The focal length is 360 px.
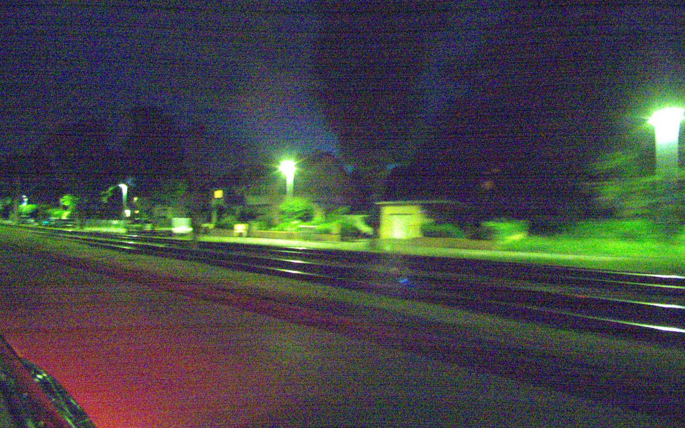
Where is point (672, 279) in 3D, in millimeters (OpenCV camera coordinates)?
(7861, 1530, 8347)

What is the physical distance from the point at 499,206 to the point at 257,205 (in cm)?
2794

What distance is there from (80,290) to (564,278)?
12083 mm

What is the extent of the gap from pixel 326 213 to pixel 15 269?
27840 millimetres

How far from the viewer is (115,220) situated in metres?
64.8

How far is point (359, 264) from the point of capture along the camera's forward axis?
41.5ft

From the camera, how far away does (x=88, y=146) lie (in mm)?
41238

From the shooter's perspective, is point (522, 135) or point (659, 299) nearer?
point (659, 299)

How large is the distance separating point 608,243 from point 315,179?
29400mm

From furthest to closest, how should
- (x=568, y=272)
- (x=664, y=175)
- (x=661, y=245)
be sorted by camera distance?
(x=664, y=175) > (x=661, y=245) > (x=568, y=272)

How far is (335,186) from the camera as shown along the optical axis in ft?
149

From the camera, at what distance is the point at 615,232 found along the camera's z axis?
20128 mm

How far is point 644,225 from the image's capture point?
18.7 m

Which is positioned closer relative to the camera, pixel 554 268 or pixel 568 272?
pixel 568 272

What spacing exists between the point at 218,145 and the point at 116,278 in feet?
36.5

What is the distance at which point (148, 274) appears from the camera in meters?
9.33

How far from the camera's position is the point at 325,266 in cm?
1244

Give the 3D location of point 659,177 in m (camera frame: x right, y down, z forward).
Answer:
(16.35, -1.77, 18.09)

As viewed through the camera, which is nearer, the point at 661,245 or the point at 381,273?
the point at 381,273

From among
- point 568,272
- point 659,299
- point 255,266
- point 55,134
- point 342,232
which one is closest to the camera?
point 659,299

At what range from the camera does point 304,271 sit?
1125 cm

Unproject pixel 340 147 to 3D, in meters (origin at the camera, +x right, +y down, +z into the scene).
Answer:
(0.14, -2.92, 16.33)

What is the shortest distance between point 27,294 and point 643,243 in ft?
82.1
